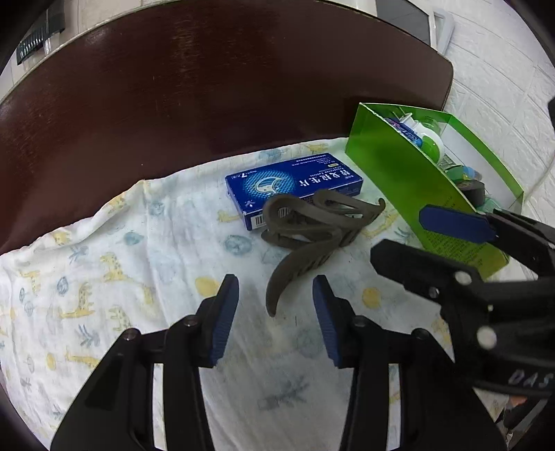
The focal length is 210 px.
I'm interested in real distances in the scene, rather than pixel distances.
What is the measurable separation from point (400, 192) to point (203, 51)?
0.208m

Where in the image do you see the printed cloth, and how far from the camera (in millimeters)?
(104, 278), 129 millimeters

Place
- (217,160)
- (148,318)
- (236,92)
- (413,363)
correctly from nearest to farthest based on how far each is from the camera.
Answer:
(413,363)
(148,318)
(236,92)
(217,160)

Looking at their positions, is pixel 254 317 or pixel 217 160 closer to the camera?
pixel 254 317

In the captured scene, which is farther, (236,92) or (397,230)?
(397,230)

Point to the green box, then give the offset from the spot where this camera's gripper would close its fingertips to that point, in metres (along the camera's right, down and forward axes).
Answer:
(392, 163), offset (0.111, -0.096, 0.048)

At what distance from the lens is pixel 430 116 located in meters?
0.244

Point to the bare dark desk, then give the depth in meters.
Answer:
(215, 87), 0.129 meters

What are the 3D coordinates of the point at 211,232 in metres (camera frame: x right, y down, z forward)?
(-0.053, 0.004, 0.162)

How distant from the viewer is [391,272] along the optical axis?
0.274 ft

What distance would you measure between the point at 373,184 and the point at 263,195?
0.424 ft

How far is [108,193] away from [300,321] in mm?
192

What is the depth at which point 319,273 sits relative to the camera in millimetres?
151

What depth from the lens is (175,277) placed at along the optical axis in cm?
13.9

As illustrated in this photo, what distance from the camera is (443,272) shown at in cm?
6.1

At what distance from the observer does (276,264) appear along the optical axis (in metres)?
0.153

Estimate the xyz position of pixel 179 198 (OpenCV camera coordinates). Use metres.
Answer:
(-0.090, -0.025, 0.176)

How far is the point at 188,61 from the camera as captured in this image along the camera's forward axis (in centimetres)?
10.4

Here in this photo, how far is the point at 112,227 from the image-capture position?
6.01 inches

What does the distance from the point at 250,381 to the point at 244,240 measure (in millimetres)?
102
